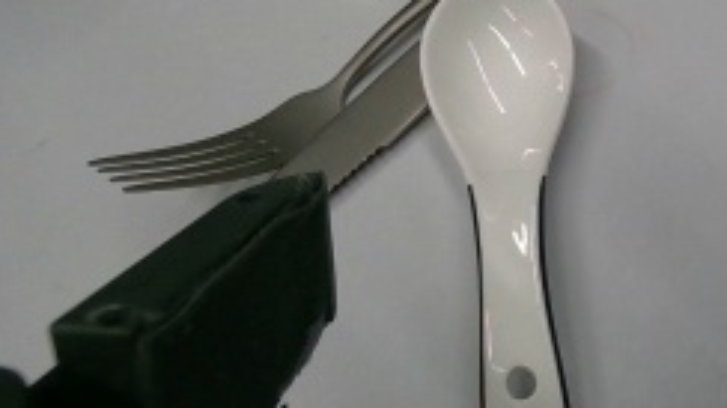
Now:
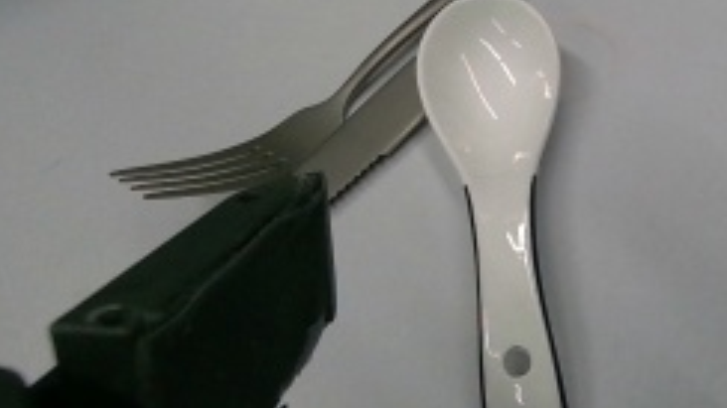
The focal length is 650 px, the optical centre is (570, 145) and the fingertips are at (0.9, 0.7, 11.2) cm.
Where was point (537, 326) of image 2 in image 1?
[543, 340]
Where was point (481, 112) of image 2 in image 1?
[488, 104]
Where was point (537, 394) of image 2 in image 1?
out of view
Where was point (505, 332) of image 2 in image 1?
[508, 346]
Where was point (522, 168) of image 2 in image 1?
[532, 166]
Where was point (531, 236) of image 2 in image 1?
[539, 240]
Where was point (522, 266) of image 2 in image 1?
[529, 273]
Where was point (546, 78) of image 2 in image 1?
[559, 70]
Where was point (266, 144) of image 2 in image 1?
[259, 132]
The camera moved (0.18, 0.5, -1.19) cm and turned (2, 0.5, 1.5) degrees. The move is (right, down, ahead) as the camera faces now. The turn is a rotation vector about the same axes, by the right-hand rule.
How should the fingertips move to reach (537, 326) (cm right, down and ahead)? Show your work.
In image 1: (543, 340)
Lens distortion: small
With the camera's turn undone = (543, 340) rotated by (-2, -0.5, -1.5) degrees = (542, 366)
Disparity in y = 366 − 326 = 40 px
Pixels from centre = 366 − 145 = 221 px
Depth = (focal length × move down − pixels from centre × move ahead) / disparity = (650 × 0.5 − 221 × (-1.19)) / 40 = (325 − (-262.99)) / 40 = 587.99 / 40 = 14.7 cm
Right of the camera = (x − centre x) × depth / focal length = (537 − 570) × 14.7 / 650 = -0.7 cm
Down from the camera = (y − centre y) × depth / focal length = (326 − 145) × 14.7 / 650 = 4.1 cm
From the fingertips = (right, down, depth) − fingertips = (-0.7, 4.1, 14.7) − (0.9, 0.7, 11.2) = (-1.6, 3.4, 3.5) cm
Is that point where the fingertips would close? no
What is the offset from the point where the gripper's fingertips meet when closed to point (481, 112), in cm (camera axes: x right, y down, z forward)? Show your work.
In image 1: (488, 104)
Lens distortion: small
With the camera's turn undone = (488, 104) rotated by (-2, -0.5, -1.5) degrees = (482, 129)
Disparity in y = 129 − 112 = 17 px
Pixels from centre = 129 − 145 = -16 px
Depth = (focal length × move down − pixels from centre × move ahead) / disparity = (650 × 0.5 − (-16) × (-1.19)) / 17 = (325 − 19.04) / 17 = 305.96 / 17 = 18.0 cm
Right of the camera = (x − centre x) × depth / focal length = (481 − 570) × 18.0 / 650 = -2.5 cm
Down from the camera = (y − centre y) × depth / focal length = (112 − 145) × 18.0 / 650 = -0.9 cm
From the fingertips = (right, down, depth) − fingertips = (-2.5, -0.9, 18.0) − (0.9, 0.7, 11.2) = (-3.4, -1.6, 6.8) cm
Is that point where the fingertips would close? no
